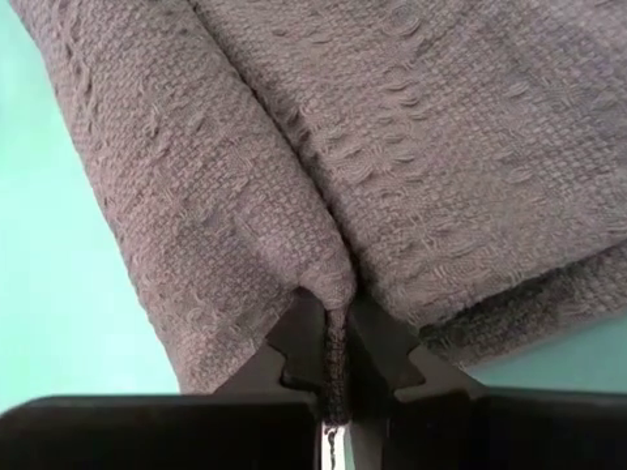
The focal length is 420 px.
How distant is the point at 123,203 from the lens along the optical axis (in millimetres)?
119

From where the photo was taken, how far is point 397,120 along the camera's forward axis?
106 millimetres

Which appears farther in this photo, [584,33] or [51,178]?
[51,178]

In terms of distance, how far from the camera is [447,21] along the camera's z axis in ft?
0.340

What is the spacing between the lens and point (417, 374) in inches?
2.58

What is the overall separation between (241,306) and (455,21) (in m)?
0.086

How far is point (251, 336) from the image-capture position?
10.7 cm

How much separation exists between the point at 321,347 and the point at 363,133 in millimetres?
57

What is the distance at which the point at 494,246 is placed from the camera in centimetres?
9.4

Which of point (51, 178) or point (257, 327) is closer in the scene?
point (257, 327)

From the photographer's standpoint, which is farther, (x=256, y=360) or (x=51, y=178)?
(x=51, y=178)

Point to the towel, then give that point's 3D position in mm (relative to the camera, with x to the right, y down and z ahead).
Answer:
(328, 290), at (3, 13, 99)

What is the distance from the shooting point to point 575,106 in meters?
0.092

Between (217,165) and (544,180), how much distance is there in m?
0.076

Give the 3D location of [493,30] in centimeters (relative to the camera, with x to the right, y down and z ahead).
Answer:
(4.1, -4.7, 9.9)

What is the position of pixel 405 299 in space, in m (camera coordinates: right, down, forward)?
(0.021, 0.015, 0.098)

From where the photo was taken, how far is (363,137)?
0.107m
